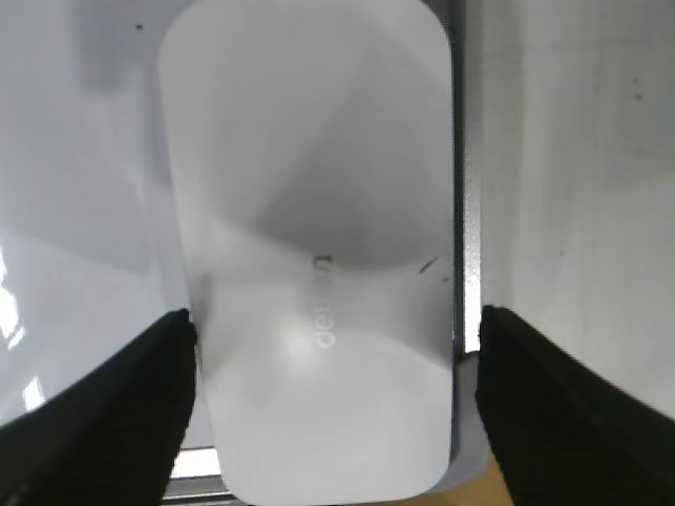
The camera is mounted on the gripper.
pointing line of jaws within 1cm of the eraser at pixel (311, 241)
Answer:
no
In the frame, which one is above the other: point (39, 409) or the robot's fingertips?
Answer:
the robot's fingertips
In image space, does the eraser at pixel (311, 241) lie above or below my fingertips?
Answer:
above
